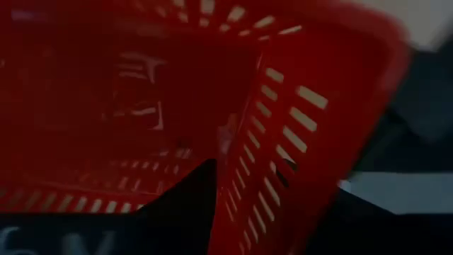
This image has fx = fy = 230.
Prompt: Say whether the red basket at pixel (131, 74) is less than 46 mm from the pincer tips. Reply YES or NO.
Response: NO

